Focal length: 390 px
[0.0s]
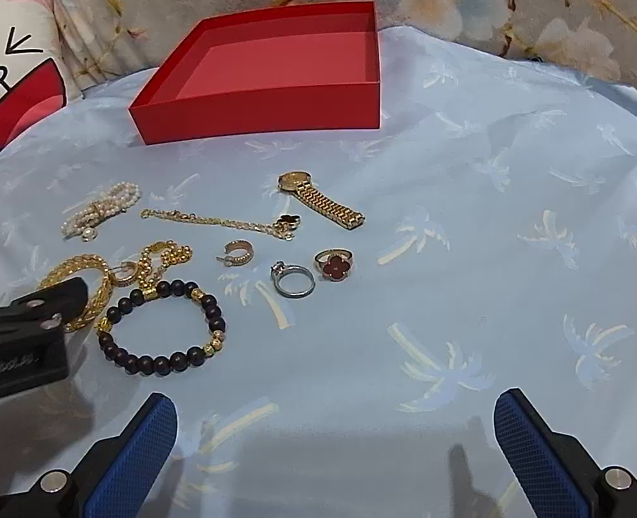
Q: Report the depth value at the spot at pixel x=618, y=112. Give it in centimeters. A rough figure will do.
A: 34
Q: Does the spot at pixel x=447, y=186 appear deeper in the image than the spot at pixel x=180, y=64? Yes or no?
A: No
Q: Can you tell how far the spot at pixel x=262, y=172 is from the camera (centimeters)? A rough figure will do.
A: 30
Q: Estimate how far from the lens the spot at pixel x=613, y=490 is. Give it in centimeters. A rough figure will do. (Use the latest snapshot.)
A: 5
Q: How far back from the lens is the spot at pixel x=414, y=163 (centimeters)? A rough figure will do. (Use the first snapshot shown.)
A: 29
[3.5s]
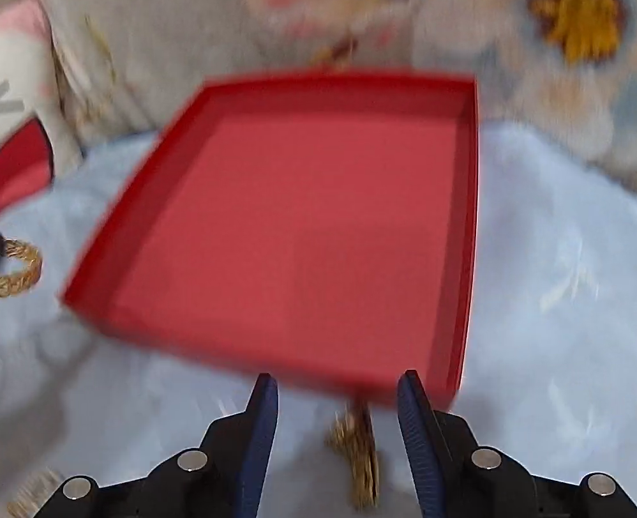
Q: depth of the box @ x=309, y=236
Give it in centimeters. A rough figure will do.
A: 26
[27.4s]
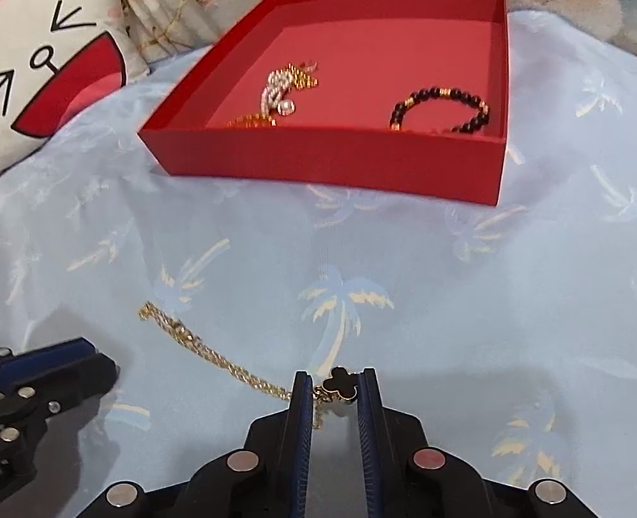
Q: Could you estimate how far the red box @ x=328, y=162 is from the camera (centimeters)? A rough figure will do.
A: 22
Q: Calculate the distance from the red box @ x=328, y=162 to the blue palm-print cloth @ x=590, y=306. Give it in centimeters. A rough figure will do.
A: 16
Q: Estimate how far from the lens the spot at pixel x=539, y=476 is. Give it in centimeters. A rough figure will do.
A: 10
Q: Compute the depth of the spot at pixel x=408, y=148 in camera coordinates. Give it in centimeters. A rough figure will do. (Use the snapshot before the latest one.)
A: 30
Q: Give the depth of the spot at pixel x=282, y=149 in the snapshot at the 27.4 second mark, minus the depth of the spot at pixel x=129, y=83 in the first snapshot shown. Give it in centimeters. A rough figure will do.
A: -30
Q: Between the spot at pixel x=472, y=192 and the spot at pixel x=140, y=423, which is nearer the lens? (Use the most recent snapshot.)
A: spot at pixel x=140, y=423
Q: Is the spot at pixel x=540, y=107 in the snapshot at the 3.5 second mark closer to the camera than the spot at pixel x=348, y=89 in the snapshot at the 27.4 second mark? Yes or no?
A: Yes
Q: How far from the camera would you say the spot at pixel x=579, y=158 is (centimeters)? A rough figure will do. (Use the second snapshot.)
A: 26
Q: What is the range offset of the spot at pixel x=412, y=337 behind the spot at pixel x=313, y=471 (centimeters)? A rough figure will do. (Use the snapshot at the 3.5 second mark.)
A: 4
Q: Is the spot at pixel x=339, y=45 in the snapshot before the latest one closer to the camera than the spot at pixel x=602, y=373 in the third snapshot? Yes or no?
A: No
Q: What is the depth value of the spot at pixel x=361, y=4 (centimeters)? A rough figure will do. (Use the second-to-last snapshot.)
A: 25
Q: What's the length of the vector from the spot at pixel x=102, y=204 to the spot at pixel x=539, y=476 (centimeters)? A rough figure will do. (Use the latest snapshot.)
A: 33
